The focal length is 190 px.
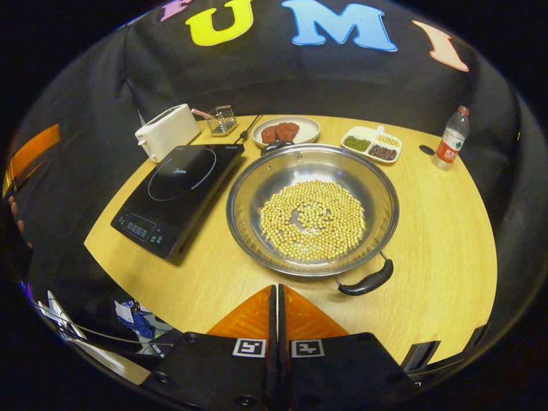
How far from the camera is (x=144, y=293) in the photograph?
0.275m

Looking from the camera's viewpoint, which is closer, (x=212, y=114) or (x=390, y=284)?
(x=390, y=284)

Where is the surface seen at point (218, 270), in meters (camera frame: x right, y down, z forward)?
(-0.097, 0.127, 0.297)

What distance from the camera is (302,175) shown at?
15.09 inches

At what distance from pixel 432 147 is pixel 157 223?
79.5cm

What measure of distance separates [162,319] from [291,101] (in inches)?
32.89

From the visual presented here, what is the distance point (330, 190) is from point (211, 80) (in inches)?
28.73

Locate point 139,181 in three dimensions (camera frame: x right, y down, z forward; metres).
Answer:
(-0.489, -0.100, 0.542)

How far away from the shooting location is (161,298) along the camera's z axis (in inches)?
10.52

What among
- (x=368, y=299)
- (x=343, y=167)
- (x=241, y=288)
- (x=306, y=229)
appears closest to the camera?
(x=368, y=299)

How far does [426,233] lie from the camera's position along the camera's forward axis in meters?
0.263

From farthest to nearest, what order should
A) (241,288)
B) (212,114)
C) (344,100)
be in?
1. (212,114)
2. (344,100)
3. (241,288)

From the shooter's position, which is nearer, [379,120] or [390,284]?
[390,284]

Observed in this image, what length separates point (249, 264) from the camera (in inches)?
11.67

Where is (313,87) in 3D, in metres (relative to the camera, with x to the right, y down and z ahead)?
(0.140, -0.486, 0.541)

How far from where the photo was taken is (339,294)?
23.7cm

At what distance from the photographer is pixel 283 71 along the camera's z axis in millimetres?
512

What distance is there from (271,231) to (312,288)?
0.418ft

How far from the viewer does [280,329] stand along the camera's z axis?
8.0cm

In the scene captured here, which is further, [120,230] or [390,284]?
[120,230]

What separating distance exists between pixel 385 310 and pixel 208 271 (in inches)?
11.89

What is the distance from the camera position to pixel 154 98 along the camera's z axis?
65.5cm

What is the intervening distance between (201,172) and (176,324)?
1.192 feet
